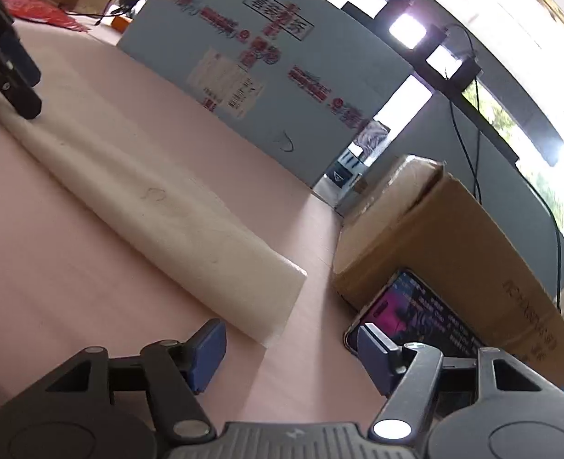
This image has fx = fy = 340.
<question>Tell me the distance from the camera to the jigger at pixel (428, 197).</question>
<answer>I can't tell, because I don't see any jigger.</answer>
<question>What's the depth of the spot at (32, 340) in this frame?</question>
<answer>9.6 cm</answer>
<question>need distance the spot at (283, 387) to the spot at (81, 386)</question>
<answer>12.0 cm</answer>
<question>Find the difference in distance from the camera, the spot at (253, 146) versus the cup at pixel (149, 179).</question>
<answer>I'd need a view that shows the cup, and this one doesn't.</answer>
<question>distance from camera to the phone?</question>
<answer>24.2 cm</answer>
